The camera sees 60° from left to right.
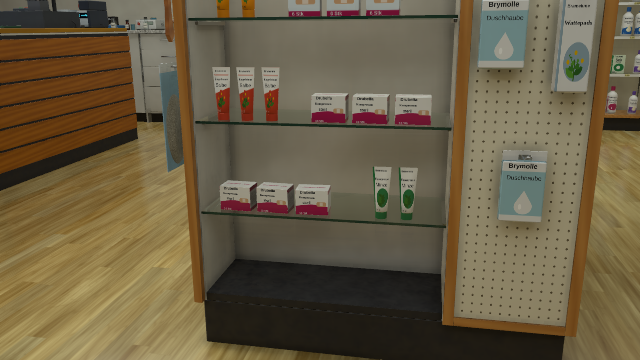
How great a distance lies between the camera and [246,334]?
1.635 meters

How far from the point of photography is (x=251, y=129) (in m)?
1.730

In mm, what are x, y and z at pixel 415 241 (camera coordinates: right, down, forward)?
(296, 191, 1721)

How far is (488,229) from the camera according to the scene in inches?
55.02

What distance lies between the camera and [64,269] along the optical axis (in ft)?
7.157

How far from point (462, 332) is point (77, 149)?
330.0 centimetres

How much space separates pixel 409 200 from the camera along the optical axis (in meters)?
1.459

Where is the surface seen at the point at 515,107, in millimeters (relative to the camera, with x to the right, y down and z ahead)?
(461, -171, 1309)

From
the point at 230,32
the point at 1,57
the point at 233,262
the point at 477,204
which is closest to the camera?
the point at 477,204

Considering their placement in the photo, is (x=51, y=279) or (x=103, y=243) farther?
(x=103, y=243)

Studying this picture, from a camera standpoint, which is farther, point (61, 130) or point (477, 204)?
point (61, 130)

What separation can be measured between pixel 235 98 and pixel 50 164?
2492 mm

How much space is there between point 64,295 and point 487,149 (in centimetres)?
152.9

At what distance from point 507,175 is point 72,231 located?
2.066m

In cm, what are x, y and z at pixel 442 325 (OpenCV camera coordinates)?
(33.2, 39.4, 150.6)

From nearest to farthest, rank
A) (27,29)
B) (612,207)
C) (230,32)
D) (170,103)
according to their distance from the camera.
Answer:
(170,103) < (230,32) < (612,207) < (27,29)

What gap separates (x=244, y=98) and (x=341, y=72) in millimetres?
323

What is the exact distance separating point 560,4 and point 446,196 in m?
0.587

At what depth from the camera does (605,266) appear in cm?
217.0

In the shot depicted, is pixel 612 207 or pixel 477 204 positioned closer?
pixel 477 204

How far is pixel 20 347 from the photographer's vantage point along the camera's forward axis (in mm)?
1648

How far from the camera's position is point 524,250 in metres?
1.394

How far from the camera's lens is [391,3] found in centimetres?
133.4
